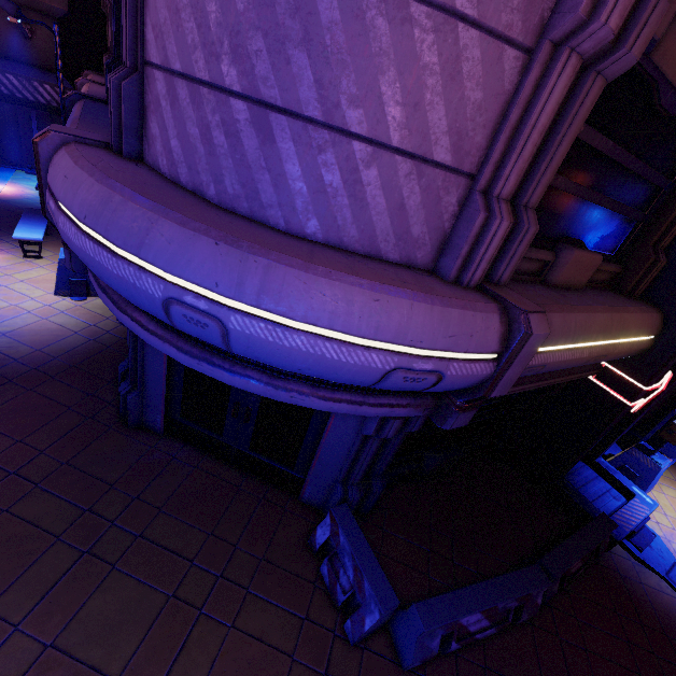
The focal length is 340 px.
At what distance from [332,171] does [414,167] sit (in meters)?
0.78

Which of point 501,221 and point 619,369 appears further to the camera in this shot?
point 619,369

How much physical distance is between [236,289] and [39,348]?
7200mm

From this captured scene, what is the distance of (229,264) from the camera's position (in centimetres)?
287

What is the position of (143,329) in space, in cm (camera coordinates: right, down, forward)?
(-221, -10, 392)

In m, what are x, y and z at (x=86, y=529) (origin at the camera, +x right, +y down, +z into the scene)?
(-3.58, 2.72, 4.93)

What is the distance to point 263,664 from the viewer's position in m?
4.29

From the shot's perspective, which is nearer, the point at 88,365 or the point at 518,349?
the point at 518,349

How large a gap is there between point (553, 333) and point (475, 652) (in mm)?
4783

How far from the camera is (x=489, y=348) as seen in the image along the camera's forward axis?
3.47 meters

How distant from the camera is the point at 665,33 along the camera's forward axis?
3.59 metres

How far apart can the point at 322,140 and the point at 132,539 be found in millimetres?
5782

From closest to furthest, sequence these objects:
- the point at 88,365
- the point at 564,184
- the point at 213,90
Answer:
the point at 213,90, the point at 564,184, the point at 88,365

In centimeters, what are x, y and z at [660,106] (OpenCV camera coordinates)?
(409, -295, 434)

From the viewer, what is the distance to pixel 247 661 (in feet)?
14.0

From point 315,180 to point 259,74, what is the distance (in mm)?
947

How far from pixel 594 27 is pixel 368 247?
2397 mm

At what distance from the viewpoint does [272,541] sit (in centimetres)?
552

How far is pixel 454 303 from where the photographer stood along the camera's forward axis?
3.27 m

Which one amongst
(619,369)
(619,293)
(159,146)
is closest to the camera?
(159,146)

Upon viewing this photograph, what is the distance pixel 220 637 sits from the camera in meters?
4.38

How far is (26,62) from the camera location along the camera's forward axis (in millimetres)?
14508
